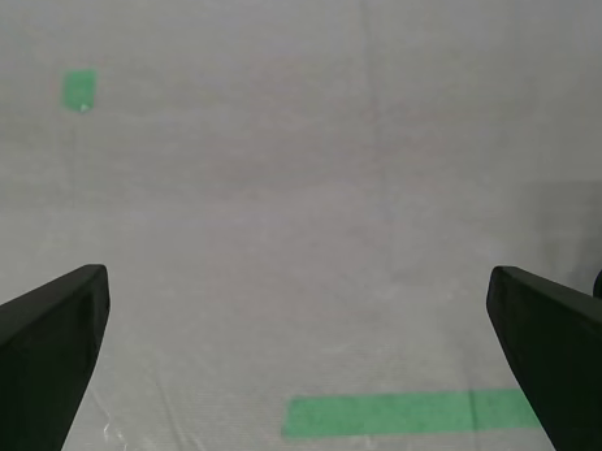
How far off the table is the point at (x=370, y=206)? Its height is 0mm.
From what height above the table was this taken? The camera is at 274mm.
